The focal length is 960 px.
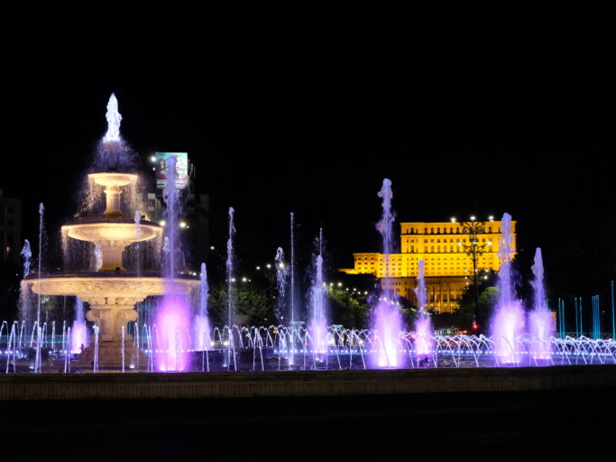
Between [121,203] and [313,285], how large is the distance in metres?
47.0

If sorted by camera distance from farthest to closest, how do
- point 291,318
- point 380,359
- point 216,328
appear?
point 291,318
point 216,328
point 380,359

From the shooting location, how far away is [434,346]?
4589cm

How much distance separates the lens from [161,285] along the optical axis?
77.6 feet

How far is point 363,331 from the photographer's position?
211 ft

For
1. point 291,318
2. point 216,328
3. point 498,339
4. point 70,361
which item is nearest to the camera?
point 70,361

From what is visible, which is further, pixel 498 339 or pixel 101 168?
pixel 498 339

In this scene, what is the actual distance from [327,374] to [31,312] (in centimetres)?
4714

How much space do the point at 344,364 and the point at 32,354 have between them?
9.26 metres

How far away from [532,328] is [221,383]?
38.5 metres

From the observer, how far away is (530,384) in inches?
690

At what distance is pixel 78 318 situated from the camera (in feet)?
177

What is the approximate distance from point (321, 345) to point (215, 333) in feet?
32.1

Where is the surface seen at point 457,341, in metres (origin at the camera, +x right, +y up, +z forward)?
(7.09, -5.23, 45.60)

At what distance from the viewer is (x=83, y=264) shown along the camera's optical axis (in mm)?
37748

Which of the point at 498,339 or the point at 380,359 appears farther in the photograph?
the point at 498,339

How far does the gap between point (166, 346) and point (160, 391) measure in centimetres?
1622

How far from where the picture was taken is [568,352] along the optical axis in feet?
115

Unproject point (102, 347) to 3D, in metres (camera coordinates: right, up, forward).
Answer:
(-4.98, -2.83, 23.34)

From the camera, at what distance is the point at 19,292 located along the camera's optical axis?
5915 centimetres

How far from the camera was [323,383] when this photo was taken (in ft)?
54.7

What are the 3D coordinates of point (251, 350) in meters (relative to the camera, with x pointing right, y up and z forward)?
(-1.65, -3.47, 27.96)

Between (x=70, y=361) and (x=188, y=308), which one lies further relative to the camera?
(x=188, y=308)
